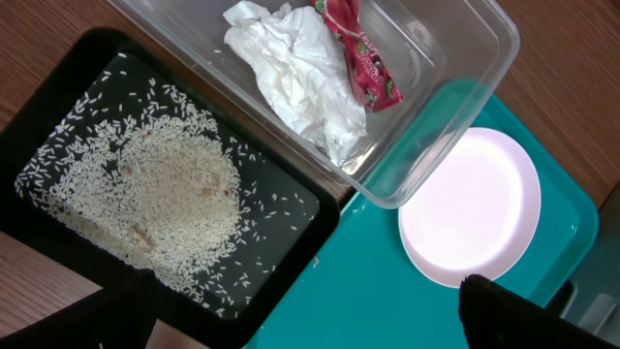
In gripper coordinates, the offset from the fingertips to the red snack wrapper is 0.061 metres to the right, 0.011 metres up and 0.220 metres forward.
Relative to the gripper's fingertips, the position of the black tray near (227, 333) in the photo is lower.
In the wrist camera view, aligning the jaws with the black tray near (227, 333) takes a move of 0.088 metres to the left and 0.222 metres down.
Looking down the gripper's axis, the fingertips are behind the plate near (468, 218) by 0.247 metres.
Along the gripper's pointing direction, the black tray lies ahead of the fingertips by 0.152 metres.
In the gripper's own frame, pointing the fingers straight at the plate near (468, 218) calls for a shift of 0.190 metres to the right and 0.141 metres down.
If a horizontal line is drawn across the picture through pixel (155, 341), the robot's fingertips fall above it.
